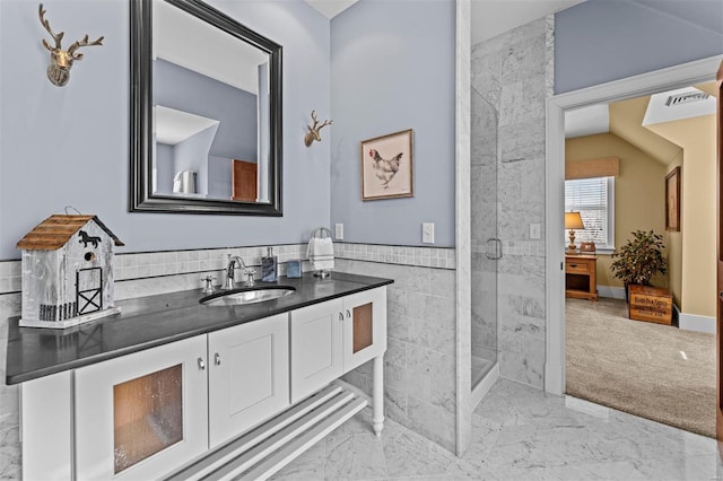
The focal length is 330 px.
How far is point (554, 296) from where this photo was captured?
2.46m

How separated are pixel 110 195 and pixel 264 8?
1.44 metres

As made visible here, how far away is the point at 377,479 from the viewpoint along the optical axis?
1.61 meters

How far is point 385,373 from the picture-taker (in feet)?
6.98

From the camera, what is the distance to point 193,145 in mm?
1706

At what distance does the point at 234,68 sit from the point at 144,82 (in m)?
0.55

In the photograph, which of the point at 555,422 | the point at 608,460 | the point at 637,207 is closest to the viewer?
the point at 608,460

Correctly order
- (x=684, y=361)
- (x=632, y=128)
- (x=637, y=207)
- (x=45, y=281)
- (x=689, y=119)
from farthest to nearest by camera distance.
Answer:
(x=637, y=207)
(x=632, y=128)
(x=689, y=119)
(x=684, y=361)
(x=45, y=281)

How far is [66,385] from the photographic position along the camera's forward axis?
2.73ft

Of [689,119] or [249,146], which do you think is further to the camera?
[689,119]

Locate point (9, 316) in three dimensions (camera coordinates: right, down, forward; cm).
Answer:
(-126, 27, 118)

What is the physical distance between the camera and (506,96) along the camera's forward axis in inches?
105

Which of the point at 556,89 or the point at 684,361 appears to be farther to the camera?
the point at 684,361

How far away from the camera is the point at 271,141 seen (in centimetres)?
205

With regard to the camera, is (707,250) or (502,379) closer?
(502,379)

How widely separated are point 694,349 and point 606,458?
2373 mm

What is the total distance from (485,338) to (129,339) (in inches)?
92.1

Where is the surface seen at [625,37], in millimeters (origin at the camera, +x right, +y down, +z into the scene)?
(1750, -1346, 2186)

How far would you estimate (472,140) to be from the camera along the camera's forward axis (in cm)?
238

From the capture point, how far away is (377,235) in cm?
216

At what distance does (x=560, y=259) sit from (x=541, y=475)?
1449 millimetres

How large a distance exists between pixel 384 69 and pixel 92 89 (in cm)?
154

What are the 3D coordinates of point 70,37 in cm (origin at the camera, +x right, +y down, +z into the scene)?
(-115, -80, 131)
